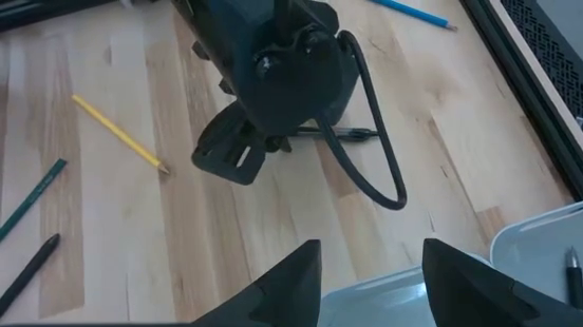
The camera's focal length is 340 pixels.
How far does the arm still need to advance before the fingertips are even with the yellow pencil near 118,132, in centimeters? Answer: Approximately 29.6 centimeters.
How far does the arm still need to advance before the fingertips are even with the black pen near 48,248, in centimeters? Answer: Approximately 21.1 centimeters.
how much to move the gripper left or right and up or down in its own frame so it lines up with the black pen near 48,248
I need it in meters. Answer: Left 0.311 meters, then down 0.123 meters.
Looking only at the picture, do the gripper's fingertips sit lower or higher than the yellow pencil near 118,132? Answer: Lower.
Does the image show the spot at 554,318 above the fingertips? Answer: No.
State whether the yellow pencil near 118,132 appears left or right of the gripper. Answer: Left.
